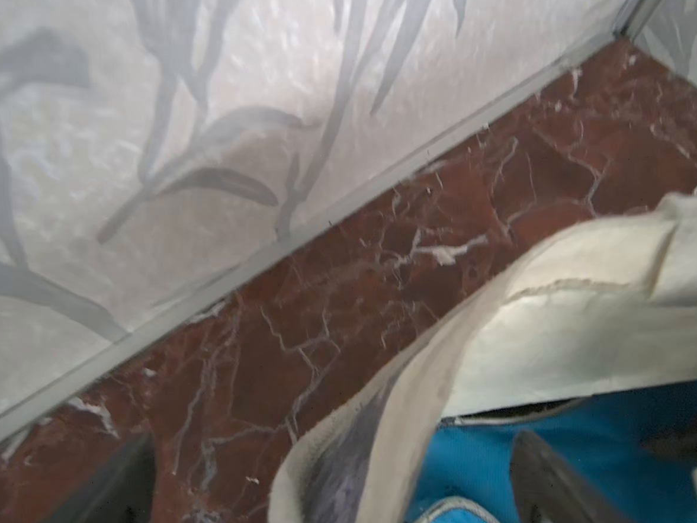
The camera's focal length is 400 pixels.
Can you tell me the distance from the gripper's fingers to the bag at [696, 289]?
5.7 inches.
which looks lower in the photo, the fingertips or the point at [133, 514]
The point at [133, 514].
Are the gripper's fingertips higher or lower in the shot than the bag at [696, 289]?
Lower.
